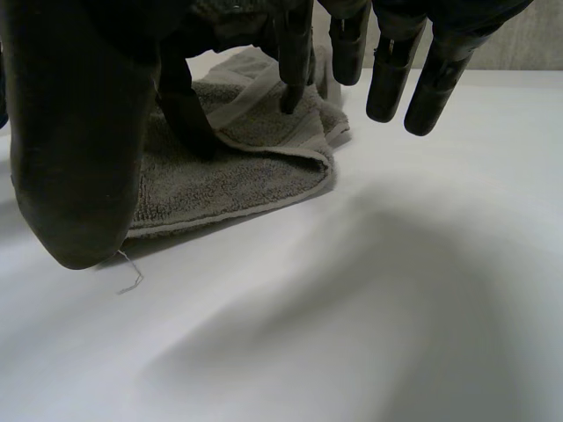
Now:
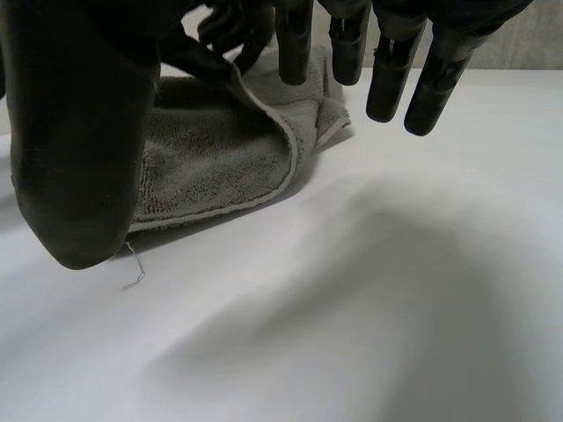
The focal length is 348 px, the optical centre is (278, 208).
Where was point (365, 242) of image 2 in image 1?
[364, 244]
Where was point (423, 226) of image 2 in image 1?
[423, 227]
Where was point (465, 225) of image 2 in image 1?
[466, 226]
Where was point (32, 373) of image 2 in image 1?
[26, 379]
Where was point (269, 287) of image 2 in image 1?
[267, 290]
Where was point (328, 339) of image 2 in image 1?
[326, 343]
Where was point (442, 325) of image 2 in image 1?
[443, 328]
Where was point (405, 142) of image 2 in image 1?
[405, 144]
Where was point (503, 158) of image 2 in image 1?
[504, 159]
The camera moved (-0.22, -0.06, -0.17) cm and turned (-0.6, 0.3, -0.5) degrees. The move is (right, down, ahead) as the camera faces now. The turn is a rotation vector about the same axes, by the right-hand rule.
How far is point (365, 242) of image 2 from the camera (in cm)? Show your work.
Match in image 1: (364, 244)
Lens distortion: small
Corrected for the turn = (364, 244) rotated by (0.6, -0.3, 0.5) degrees = (362, 241)
Parallax in x = 362 - 365 = -3 px, too small to triangulate
Depth by eye ~ 19.1 cm
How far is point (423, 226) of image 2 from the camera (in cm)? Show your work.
Match in image 1: (423, 227)
Lens distortion: small
Corrected for the turn = (423, 227) rotated by (0.6, -0.3, 0.5) degrees = (421, 225)
Parallax in x = 421 - 423 = -2 px, too small to triangulate
Depth by eye ~ 19.9 cm
